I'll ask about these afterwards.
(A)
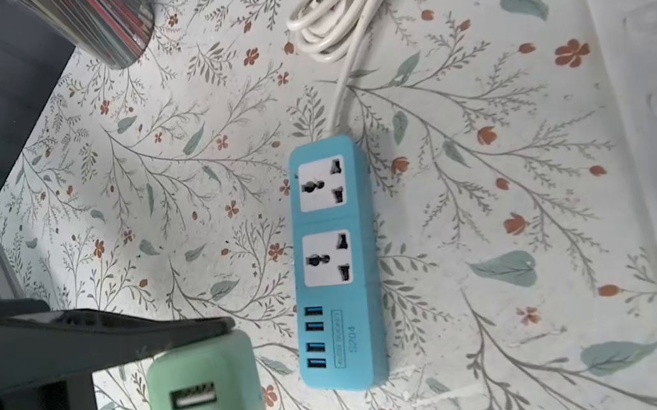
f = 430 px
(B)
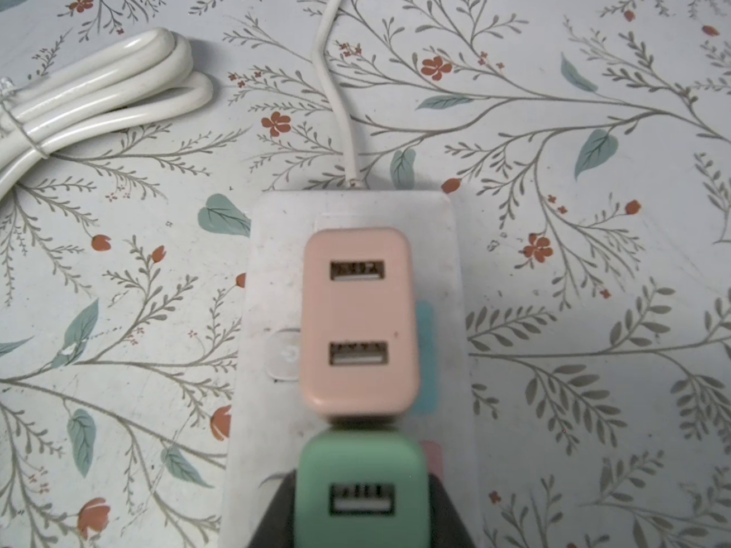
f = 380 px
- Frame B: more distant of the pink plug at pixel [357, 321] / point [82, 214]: Point [82, 214]
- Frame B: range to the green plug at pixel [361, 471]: 7 cm
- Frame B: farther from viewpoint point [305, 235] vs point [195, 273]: Point [195, 273]
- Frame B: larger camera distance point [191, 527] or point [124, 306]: Point [124, 306]
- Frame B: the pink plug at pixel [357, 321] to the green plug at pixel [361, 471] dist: 3 cm
